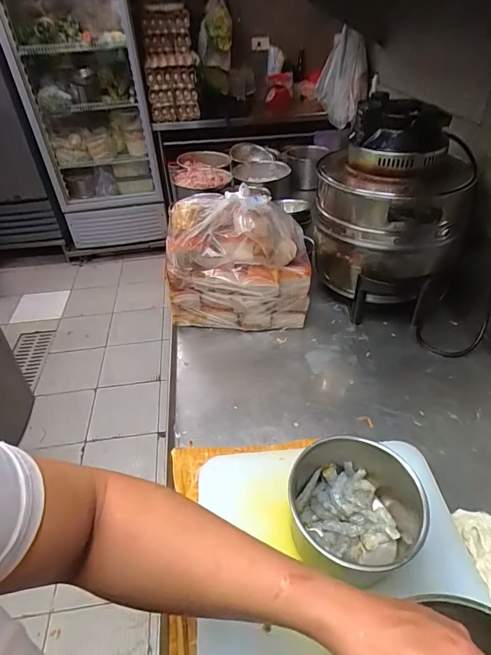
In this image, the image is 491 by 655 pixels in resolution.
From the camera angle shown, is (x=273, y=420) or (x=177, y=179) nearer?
(x=273, y=420)

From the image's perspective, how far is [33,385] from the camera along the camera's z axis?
203.6 cm

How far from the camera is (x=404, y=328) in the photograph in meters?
0.890

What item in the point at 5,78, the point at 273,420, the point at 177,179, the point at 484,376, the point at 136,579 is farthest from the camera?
the point at 5,78

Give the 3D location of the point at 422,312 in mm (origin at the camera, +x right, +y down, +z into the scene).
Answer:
(405, -35, 903)

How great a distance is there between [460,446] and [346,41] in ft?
4.624

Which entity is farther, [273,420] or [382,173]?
[382,173]

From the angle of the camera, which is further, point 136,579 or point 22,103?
point 22,103

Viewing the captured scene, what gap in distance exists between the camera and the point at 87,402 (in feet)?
6.364

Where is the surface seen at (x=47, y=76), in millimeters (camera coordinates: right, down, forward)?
(-1148, -1456, 2290)

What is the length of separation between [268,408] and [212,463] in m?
0.156

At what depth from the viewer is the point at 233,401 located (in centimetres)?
73.9

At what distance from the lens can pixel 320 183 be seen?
2.930 ft

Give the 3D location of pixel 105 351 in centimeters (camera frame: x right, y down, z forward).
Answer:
(-76.5, 13.3, 215.8)

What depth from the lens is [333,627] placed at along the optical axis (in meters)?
0.283

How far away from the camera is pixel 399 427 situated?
687mm

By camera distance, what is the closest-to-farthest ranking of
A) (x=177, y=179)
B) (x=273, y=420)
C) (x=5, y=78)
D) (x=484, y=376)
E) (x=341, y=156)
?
(x=273, y=420)
(x=484, y=376)
(x=341, y=156)
(x=177, y=179)
(x=5, y=78)

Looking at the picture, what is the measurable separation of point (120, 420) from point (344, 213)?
1.401m

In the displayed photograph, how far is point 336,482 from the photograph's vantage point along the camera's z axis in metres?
0.543

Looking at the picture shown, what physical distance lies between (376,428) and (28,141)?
7.857ft

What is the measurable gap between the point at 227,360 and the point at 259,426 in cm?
19.8

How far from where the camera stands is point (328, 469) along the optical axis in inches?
21.69

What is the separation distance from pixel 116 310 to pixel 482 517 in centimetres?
227.8
